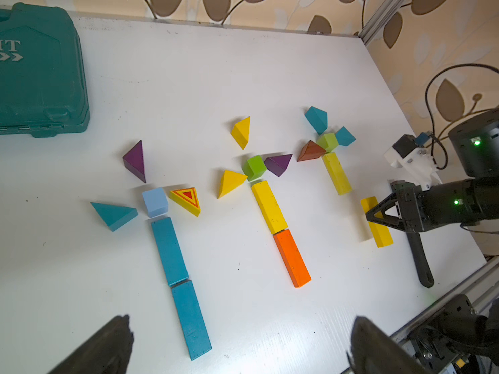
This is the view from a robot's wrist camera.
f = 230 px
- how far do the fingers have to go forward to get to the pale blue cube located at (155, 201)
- For the fingertips to be even with the pale blue cube located at (155, 201), the arm must advance 22.6 centimetres.
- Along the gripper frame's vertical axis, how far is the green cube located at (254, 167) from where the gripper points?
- The up/down offset of the green cube located at (254, 167) from the tool axis, in gripper coordinates, is 4.2 centimetres down.
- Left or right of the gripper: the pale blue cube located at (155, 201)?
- To center on the pale blue cube located at (155, 201), the arm must translate left.
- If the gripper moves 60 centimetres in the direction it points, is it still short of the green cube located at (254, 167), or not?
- no
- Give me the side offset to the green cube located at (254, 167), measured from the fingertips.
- The left/right gap between the gripper fingers and the green cube located at (254, 167) measures 2.4 centimetres right.
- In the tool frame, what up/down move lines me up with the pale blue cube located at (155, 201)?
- The up/down move of the end effector in its own frame that lines it up with the pale blue cube located at (155, 201) is 6.0 centimetres down.
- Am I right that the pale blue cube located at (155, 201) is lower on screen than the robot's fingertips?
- No.
